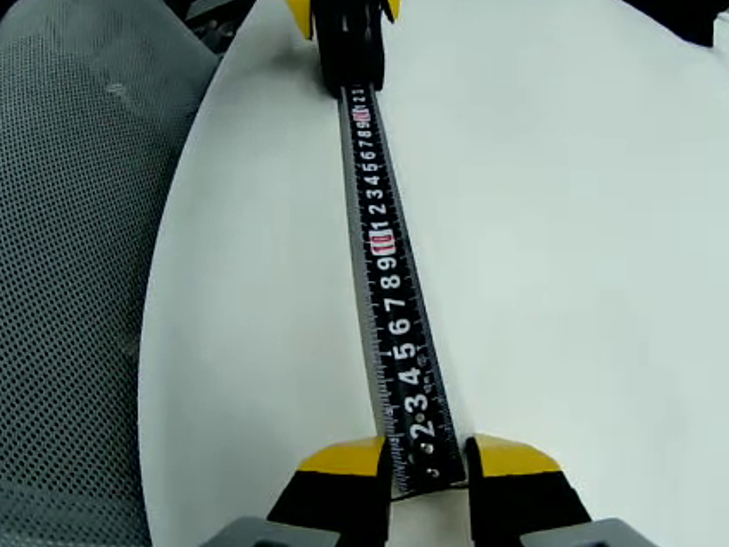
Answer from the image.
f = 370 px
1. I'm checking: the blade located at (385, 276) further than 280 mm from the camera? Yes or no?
no
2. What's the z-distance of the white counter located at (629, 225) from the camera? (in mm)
about 154 mm
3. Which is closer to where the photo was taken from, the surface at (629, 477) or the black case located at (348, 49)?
the surface at (629, 477)
